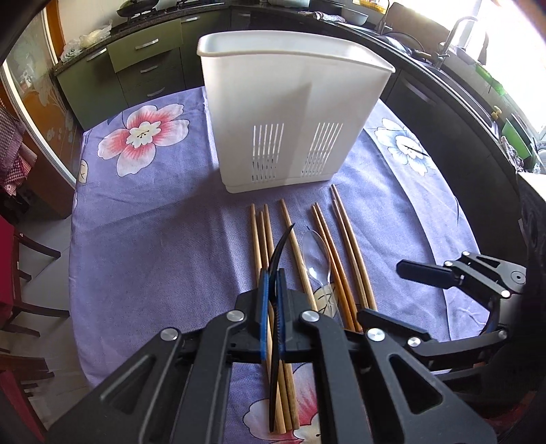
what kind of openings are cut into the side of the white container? narrow vertical slits
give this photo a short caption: robot gripper over utensils on a table
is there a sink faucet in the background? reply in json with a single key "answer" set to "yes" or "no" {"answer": "yes"}
how far away is the purple floral tablecloth @ x=154, y=246 from the camera in this shot
(Unit: inches) No need to be exact. Don't use digits. Eight inches.
